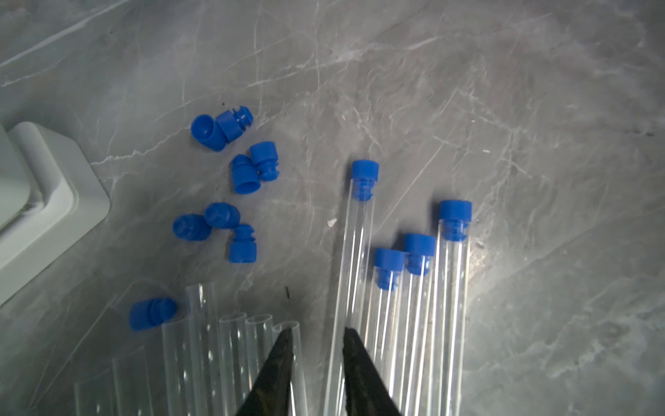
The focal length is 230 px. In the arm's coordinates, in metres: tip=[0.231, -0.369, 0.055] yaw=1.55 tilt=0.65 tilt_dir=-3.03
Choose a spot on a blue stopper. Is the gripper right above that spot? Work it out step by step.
Blue stopper: pixel (264, 150)
Spot straight below the gripper: (330, 314)
Offset right in the picture ≈ -0.037 m
Offset up in the picture ≈ 0.088 m
Picture right, in the arm's axes = (cos(yaw), sin(yaw)) = (cos(1.55), sin(1.55)) = (0.021, 1.000)
Picture up, in the arm's axes = (-sin(yaw), cos(yaw)) = (-1.000, 0.021)
Move = offset right × picture right + offset up × picture up = -0.037 × (0.021, 1.000) + 0.088 × (-1.000, 0.021) = (-0.089, -0.035) m
Target = tip + move = (0.231, -0.369) + (-0.089, -0.035) = (0.142, -0.404) m
Distance to move = √((-0.089)² + (-0.035)²) = 0.096 m
Lined up (within 0.02 m)? 0.096 ≥ 0.02, so no
